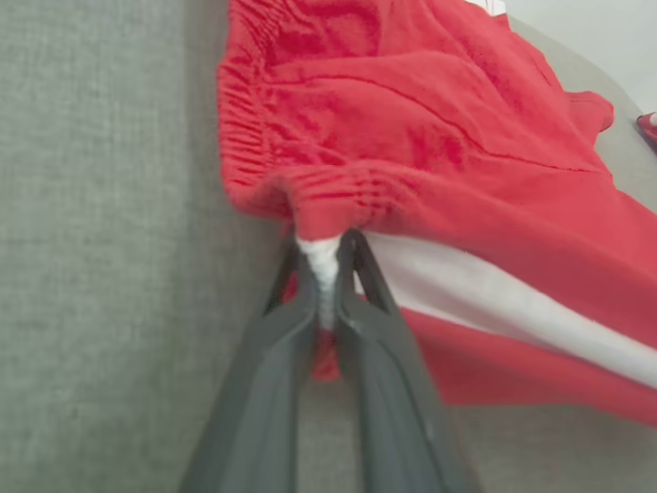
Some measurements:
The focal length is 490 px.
[INFO] more remote of the spot at pixel column 313, row 127 and the spot at pixel column 7, row 343: The spot at pixel column 313, row 127
[INFO] farther one between the spot at pixel column 609, row 492 and the spot at pixel column 36, row 216: The spot at pixel column 609, row 492
[INFO] the spot at pixel column 36, row 216–the spot at pixel column 145, row 199 distance: 27 millimeters
[INFO] lens-to-spot at pixel column 145, row 199 distance: 126 millimeters
[INFO] camera-to-spot at pixel column 205, row 338 distance: 119 millimeters
[INFO] estimated 3D distance, the spot at pixel column 253, row 17 to the spot at pixel column 205, row 338: 111 millimeters
[INFO] Distance (the spot at pixel column 609, row 492, the spot at pixel column 7, row 343): 208 millimeters
